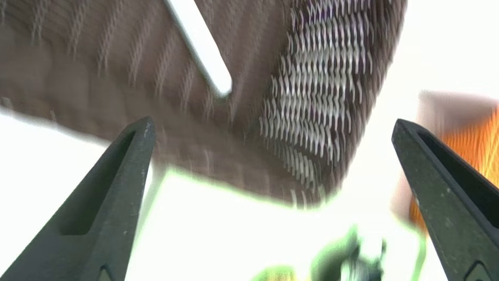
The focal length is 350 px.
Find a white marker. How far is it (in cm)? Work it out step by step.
Position in the image: (187, 18)
Edges: (175, 22), (199, 10)
Apparent span = √((199 − 175)² + (22 − 10)²) = 27 px
Actual span ≈ 2.1 cm
Depth = focal length × actual span / apparent span = 350 × 2.1 / 27 = 27.2 cm
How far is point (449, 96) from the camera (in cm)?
47.6
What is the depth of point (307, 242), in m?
0.371
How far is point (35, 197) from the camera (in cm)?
24.2
